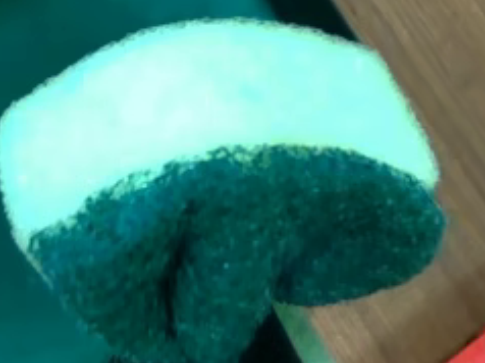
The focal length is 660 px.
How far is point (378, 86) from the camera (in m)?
0.069
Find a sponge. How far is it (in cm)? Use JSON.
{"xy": [217, 166], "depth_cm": 5.8}
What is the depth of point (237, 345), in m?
0.073
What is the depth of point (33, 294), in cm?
27.1
